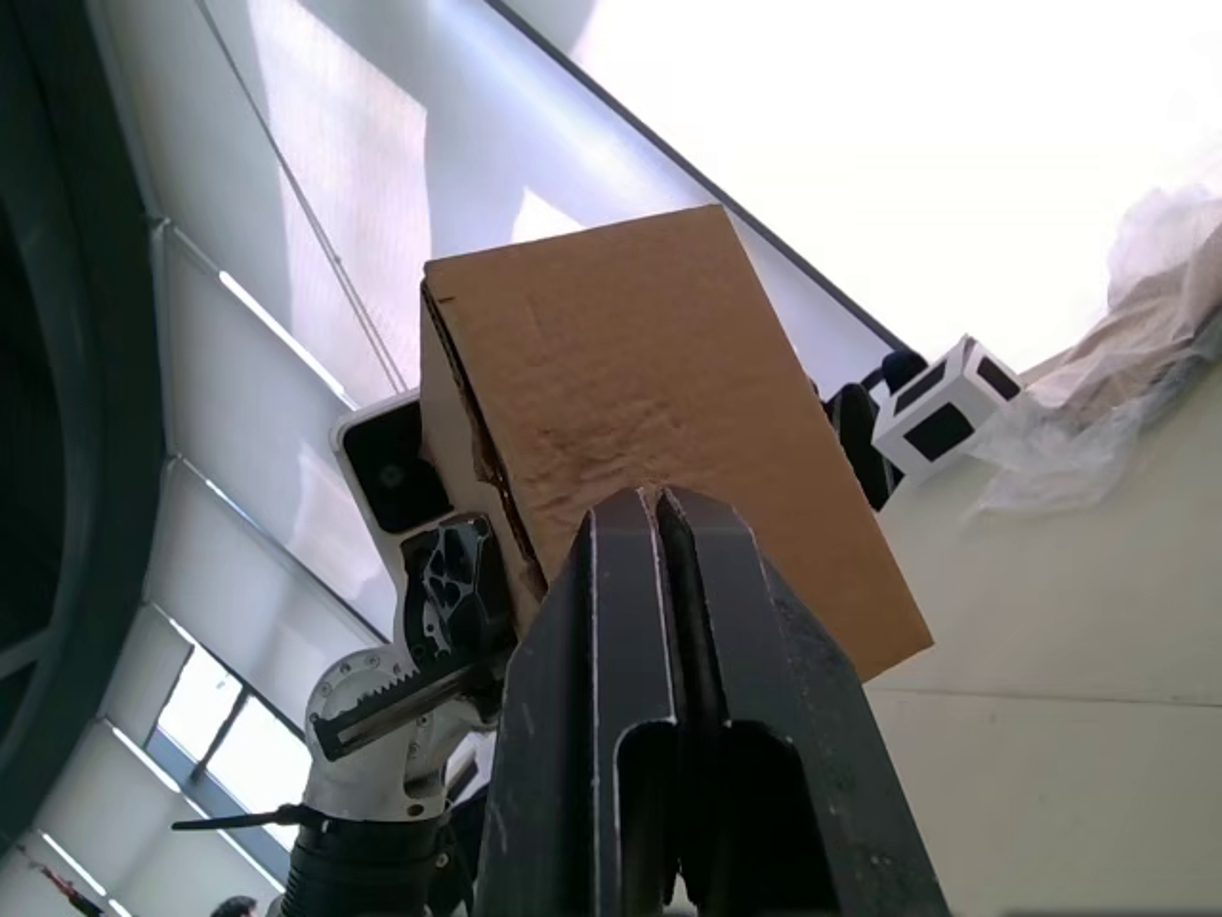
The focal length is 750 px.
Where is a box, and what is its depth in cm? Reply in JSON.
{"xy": [923, 425], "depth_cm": 68.1}
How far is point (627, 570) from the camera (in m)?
0.073
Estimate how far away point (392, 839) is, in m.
0.301
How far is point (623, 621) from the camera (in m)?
0.067
